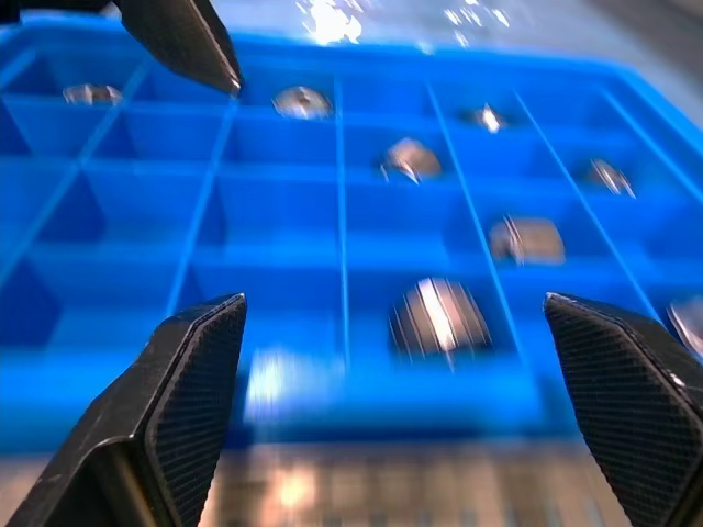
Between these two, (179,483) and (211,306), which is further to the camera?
(211,306)

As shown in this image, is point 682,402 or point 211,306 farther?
point 211,306

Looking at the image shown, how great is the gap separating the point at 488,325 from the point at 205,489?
0.094 m

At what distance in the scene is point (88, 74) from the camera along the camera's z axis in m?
0.211

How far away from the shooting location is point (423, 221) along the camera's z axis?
18.7cm

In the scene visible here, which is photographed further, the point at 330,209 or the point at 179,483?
the point at 330,209

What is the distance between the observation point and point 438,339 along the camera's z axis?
0.127 m

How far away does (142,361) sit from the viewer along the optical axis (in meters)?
0.068

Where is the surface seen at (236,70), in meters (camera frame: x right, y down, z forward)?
(-0.029, -0.052, 0.116)

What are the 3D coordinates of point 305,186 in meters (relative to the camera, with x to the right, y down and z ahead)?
(-0.016, -0.031, 0.174)

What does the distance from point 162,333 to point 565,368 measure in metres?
0.084

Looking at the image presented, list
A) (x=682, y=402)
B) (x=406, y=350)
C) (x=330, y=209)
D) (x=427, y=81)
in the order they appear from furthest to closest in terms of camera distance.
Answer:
(x=427, y=81) → (x=330, y=209) → (x=406, y=350) → (x=682, y=402)

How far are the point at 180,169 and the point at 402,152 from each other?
0.095 metres

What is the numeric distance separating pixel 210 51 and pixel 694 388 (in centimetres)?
12.5

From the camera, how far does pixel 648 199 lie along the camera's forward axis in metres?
0.185

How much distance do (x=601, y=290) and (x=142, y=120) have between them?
19.9cm

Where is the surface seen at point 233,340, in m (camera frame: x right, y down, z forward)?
(-0.023, 0.016, 0.091)

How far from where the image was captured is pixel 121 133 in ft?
0.625

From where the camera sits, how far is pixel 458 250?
177 millimetres

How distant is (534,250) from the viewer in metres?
0.159

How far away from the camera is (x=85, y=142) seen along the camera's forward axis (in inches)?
7.67

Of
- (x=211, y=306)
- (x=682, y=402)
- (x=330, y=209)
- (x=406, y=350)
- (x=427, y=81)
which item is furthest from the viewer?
(x=427, y=81)
